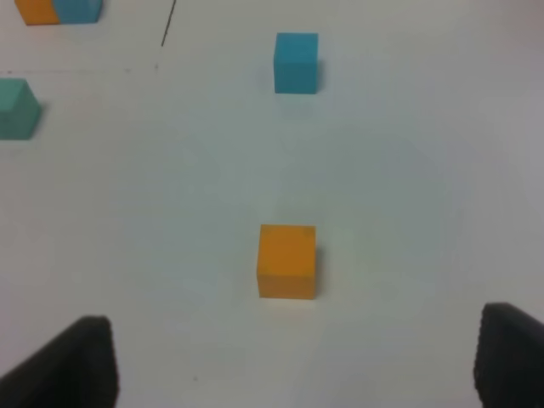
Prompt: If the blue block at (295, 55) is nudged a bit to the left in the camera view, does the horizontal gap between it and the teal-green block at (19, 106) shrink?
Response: yes

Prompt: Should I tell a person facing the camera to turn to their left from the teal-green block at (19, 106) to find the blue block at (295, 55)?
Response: yes

